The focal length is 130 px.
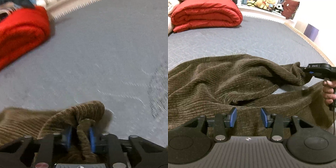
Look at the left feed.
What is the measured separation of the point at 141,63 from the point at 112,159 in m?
0.252

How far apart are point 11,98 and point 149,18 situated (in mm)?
579

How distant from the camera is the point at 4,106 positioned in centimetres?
39.8

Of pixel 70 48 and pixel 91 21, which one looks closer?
pixel 70 48

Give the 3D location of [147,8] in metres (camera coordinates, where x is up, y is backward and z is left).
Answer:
(0.364, -0.494, -0.294)

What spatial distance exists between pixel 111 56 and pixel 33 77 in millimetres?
277

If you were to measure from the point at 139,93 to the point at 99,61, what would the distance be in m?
0.148

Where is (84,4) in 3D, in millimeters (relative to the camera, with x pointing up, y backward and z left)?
(717, -1025, -7)

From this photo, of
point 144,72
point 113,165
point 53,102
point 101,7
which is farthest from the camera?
point 101,7

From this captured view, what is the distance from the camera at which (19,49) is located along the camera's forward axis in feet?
2.224

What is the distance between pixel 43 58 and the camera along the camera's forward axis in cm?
52.0

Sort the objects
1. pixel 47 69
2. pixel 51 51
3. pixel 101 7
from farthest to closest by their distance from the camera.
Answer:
pixel 101 7 → pixel 51 51 → pixel 47 69

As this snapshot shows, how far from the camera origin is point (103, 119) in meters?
0.213

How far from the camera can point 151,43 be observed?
0.302 metres

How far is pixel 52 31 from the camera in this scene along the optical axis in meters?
0.803

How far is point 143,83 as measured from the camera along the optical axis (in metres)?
0.230

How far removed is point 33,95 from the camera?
0.356m

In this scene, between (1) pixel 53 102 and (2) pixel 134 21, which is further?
(2) pixel 134 21

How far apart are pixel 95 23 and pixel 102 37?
0.173 meters

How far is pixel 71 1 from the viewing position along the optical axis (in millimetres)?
996

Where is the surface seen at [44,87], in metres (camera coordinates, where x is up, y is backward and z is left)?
(-0.007, -0.361, 0.111)

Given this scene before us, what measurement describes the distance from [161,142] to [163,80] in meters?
0.118

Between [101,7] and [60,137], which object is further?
[101,7]
